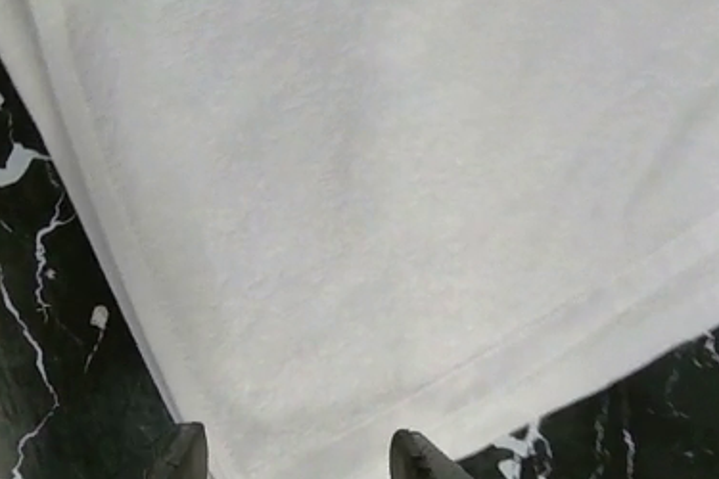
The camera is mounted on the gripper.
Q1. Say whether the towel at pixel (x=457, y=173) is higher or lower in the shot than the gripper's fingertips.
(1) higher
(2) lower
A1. (1) higher

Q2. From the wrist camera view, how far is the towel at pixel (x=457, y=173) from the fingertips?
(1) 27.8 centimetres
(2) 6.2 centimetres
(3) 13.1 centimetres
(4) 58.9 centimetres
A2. (3) 13.1 centimetres

